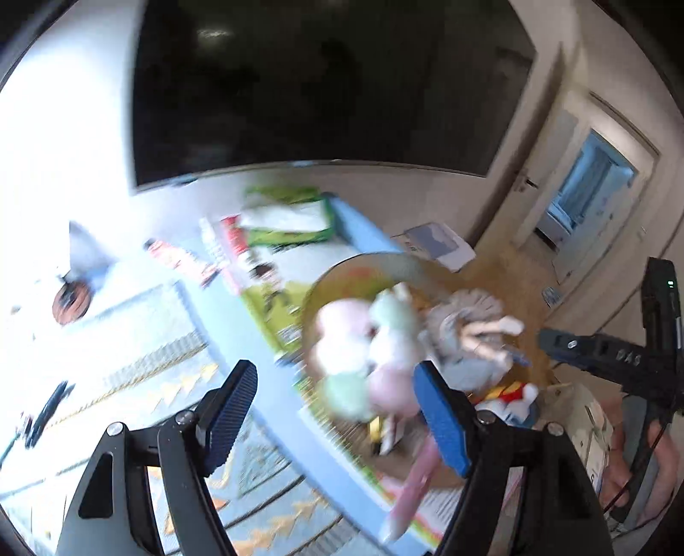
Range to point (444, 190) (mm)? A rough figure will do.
845
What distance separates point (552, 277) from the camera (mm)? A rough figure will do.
2494
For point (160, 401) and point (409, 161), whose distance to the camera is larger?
point (409, 161)
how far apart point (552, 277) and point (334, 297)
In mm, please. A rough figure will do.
3558
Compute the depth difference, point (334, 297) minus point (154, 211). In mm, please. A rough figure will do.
-65
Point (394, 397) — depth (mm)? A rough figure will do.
173
